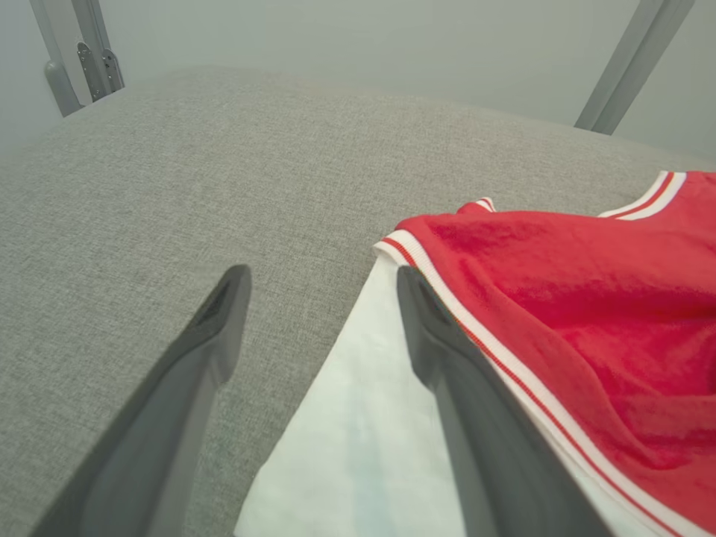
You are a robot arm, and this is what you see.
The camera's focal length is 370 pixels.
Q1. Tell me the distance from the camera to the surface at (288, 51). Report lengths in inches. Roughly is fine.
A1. 26

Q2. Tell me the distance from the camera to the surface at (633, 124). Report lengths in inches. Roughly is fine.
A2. 26

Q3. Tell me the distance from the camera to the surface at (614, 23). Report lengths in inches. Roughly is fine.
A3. 22

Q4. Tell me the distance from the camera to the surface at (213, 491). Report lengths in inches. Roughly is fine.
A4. 5

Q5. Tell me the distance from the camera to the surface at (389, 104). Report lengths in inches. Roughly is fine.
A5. 13

